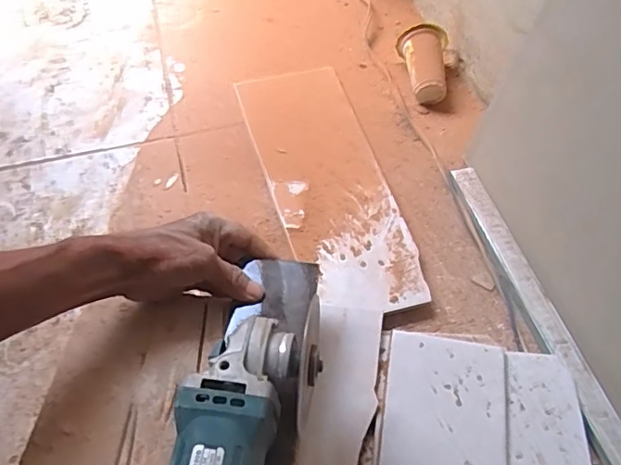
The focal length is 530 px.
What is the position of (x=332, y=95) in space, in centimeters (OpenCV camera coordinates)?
(3.0, -18.9, 73.7)

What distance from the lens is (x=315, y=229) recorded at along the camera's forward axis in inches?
23.25

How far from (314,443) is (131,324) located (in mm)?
186

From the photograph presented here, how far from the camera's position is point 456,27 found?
0.752 m

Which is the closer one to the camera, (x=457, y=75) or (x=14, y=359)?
(x=14, y=359)

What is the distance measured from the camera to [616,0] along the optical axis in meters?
0.470

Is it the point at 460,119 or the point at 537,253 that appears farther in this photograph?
the point at 460,119

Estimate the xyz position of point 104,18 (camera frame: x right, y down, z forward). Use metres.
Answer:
(-0.339, -0.353, 0.875)

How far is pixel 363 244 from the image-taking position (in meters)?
0.577

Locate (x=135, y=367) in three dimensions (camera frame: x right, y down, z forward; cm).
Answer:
(-14.2, 11.0, 43.3)

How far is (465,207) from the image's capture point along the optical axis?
61.9 centimetres

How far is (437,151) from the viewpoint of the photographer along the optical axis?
2.243 feet

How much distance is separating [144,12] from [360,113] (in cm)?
42.2

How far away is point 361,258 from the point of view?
56.5cm

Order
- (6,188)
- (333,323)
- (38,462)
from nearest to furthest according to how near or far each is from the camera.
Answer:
(38,462) < (333,323) < (6,188)

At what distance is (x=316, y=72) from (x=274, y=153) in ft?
0.590

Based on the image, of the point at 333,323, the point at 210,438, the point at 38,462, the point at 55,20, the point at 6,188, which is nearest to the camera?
the point at 210,438

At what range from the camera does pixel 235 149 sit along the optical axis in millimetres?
686

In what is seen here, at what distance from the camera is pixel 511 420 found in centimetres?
45.5

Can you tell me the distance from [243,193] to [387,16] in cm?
43.2

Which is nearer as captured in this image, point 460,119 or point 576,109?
point 576,109

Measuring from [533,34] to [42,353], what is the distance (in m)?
0.580

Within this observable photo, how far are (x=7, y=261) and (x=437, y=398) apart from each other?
0.352m
